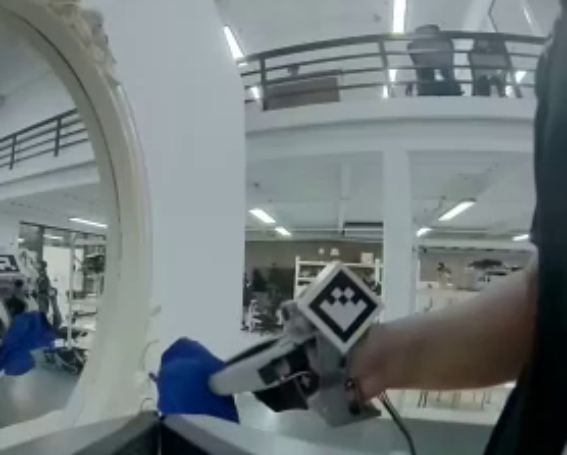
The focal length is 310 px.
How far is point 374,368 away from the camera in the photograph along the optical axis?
31.9 centimetres

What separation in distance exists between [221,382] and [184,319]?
13.58 inches

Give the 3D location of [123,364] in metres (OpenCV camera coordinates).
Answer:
(-0.230, 0.211, 0.394)

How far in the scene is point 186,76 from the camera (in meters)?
0.683

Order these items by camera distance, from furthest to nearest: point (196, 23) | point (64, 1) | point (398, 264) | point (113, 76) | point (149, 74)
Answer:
1. point (398, 264)
2. point (196, 23)
3. point (149, 74)
4. point (113, 76)
5. point (64, 1)

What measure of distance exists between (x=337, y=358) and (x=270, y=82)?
353.3 centimetres

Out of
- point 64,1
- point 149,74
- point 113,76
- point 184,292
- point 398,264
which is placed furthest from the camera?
point 398,264

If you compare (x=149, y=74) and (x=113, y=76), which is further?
(x=149, y=74)

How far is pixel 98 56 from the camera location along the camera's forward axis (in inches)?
13.22

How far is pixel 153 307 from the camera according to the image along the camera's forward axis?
46.3cm

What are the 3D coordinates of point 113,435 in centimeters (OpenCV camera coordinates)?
(-4.6, 6.3, 7.0)

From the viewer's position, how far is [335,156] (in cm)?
324.6

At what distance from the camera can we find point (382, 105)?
3054mm

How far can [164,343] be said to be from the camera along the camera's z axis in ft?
1.657

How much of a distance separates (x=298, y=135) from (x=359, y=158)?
0.645m

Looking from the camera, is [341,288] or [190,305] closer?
[341,288]

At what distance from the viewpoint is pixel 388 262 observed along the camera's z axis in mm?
2836

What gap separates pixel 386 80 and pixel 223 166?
3028 millimetres

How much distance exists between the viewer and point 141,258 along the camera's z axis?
0.439 metres

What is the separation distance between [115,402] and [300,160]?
321.0 cm

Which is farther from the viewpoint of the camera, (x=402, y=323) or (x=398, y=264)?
(x=398, y=264)

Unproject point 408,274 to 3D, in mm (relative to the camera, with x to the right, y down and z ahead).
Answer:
(1084, 376, 2781)

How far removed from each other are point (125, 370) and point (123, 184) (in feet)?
0.960
